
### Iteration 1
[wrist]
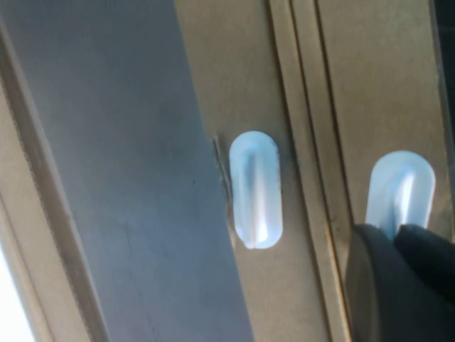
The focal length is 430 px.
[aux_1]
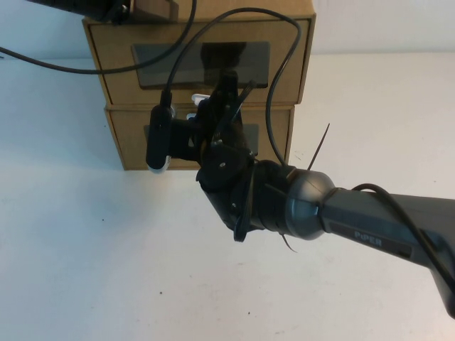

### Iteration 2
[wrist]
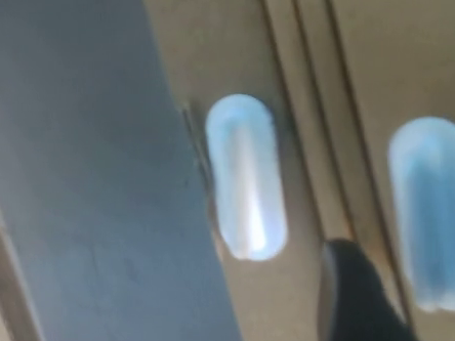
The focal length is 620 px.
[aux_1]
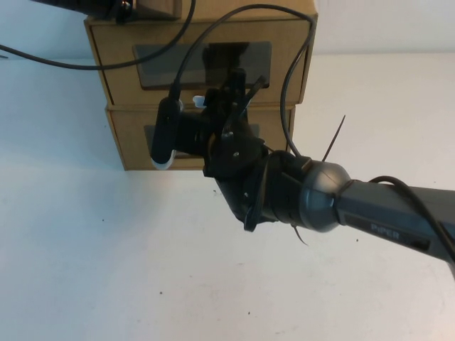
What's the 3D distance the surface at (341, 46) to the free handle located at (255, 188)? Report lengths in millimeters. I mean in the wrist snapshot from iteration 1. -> 50 mm.
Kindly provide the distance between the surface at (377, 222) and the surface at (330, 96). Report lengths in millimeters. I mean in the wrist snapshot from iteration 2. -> 30 mm.
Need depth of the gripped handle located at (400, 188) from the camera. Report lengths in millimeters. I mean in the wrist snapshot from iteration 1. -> 119 mm.
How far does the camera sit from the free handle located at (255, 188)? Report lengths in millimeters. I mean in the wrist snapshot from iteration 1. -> 141 mm.
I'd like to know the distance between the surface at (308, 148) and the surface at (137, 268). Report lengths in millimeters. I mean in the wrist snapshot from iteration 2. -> 66 mm.
